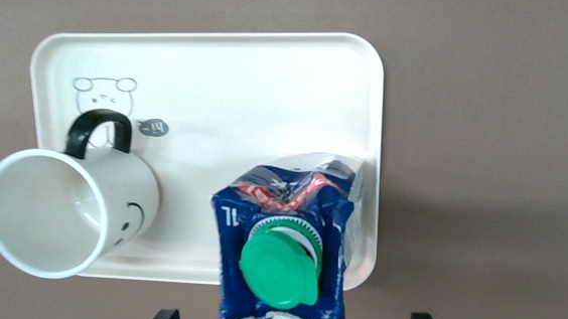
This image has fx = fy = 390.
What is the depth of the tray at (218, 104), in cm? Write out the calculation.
Real size ≈ 22.4 cm
Edges: (207, 34), (207, 283)
Size in pixels = 283 - 34 = 249 px
Distance from the camera = focal length · real size / size in pixels = 390 · 22.4 / 249 = 35.1 cm
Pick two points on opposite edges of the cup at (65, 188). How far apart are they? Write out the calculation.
Real size ≈ 8.3 cm
Edges: (43, 149), (103, 254)
Size in pixels = √((103 - 43)² + (254 - 149)²) = 121 px
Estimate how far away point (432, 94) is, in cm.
32.3
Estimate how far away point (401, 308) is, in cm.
35.6
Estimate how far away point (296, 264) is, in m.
0.160
